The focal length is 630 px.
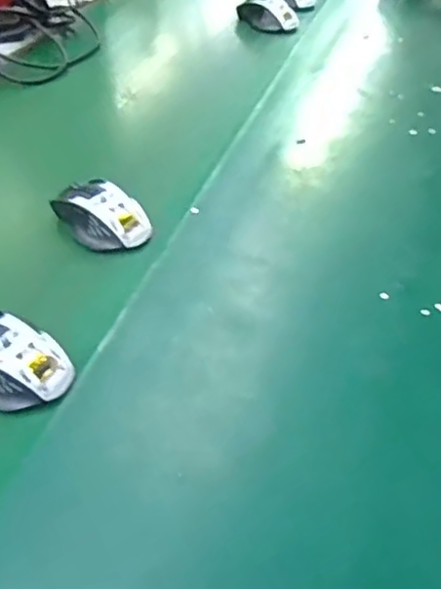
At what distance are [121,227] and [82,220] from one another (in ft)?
0.141

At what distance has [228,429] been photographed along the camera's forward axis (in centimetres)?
47.7

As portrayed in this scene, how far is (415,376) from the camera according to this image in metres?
0.515

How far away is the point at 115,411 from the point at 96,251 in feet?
0.671

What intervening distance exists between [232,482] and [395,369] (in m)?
0.170

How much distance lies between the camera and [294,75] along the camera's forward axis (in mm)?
945

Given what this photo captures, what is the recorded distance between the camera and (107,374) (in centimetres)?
51.5

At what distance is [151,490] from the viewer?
0.447 metres

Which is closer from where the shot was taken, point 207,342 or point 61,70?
point 207,342

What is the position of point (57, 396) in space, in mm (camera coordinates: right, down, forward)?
(-130, 81, 496)

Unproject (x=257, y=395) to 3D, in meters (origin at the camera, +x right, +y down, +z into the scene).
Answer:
(0.029, 0.080, 0.495)

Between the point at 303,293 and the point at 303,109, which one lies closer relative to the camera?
the point at 303,293

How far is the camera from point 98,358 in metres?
0.523

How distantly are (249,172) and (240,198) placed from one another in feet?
0.174

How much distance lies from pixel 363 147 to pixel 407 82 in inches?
7.64

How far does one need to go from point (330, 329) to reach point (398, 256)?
13.1 cm

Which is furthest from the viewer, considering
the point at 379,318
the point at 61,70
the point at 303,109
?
the point at 61,70

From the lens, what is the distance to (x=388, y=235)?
0.651m

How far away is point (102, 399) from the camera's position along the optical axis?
502 mm

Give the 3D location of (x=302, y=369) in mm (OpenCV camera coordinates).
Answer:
(67, 62, 514)

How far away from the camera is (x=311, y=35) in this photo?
1045 millimetres

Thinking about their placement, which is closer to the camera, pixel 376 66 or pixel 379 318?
pixel 379 318

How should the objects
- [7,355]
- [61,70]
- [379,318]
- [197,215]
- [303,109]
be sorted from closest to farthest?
[7,355] → [379,318] → [197,215] → [303,109] → [61,70]
